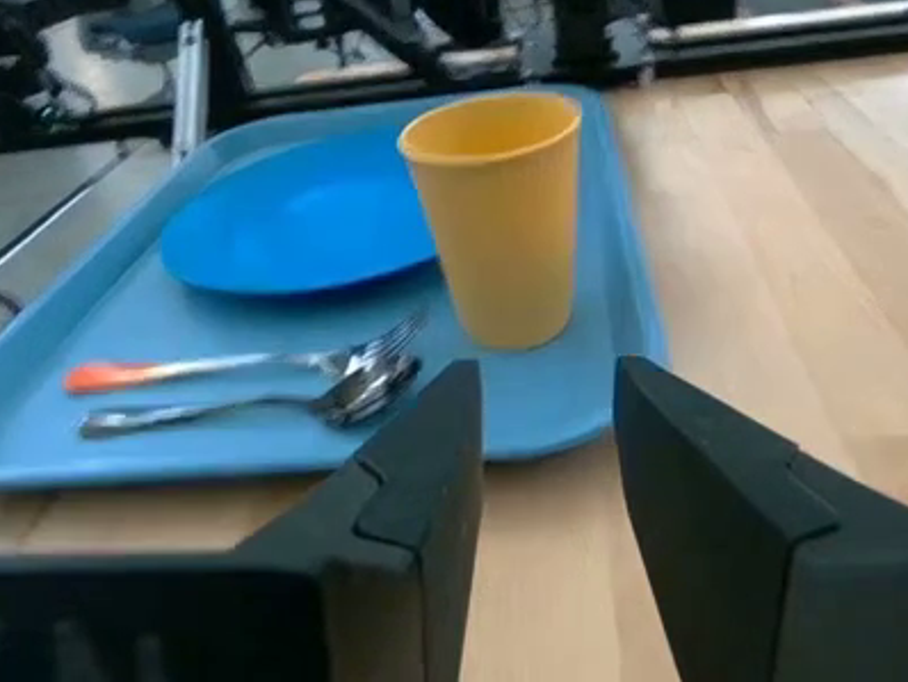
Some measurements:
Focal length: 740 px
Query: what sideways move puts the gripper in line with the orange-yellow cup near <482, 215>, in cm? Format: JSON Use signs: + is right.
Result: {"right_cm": -1.3}
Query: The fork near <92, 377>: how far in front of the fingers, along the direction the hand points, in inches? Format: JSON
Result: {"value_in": 9.5}
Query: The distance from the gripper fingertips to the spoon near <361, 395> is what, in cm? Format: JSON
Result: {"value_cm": 22.7}
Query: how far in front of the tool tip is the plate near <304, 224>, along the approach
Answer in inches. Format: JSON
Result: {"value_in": 16.2}
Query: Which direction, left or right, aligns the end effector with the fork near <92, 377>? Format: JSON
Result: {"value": "left"}
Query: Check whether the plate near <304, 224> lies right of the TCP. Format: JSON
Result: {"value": false}
